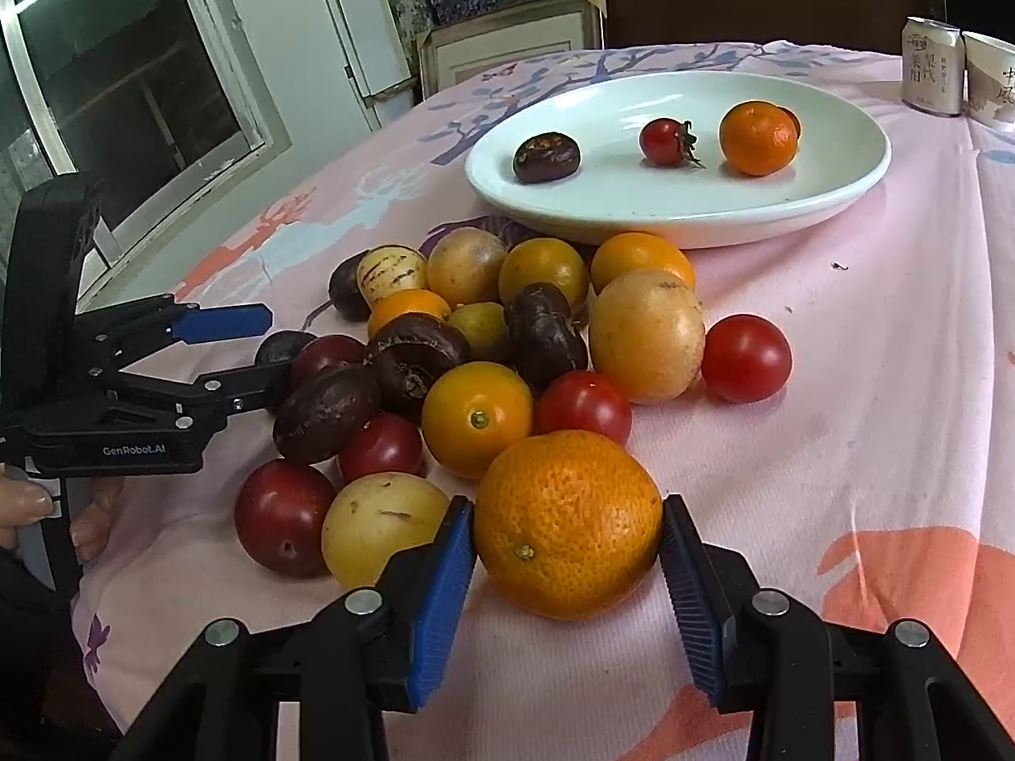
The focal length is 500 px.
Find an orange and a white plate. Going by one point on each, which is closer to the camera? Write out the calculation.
Orange: pixel (568, 509), depth ≈ 10.3 cm
White plate: pixel (595, 193), depth ≈ 27.2 cm
Depths: 10.3 < 27.2
Answer: orange
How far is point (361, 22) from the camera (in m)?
1.135
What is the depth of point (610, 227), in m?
0.191
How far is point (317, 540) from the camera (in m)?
0.136
